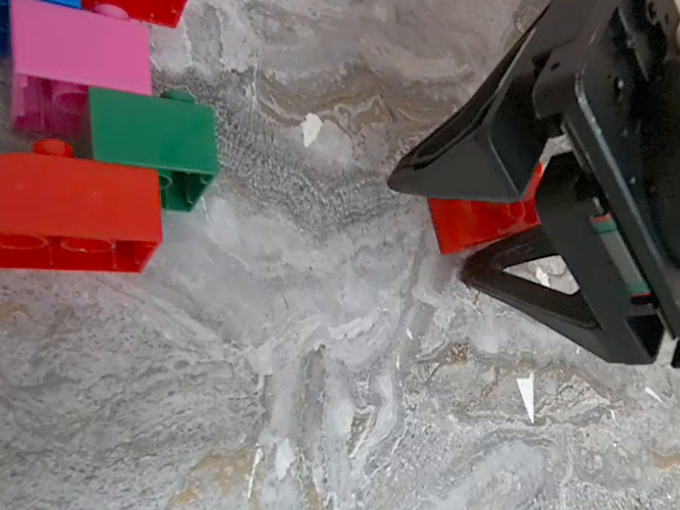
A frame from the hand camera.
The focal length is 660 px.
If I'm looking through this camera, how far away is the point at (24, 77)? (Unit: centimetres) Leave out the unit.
19.0

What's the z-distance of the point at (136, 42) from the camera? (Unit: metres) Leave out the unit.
0.201

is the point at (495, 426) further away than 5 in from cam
yes

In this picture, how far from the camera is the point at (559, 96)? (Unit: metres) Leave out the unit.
0.151

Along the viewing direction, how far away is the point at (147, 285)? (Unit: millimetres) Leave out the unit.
214

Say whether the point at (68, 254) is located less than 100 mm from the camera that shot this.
no

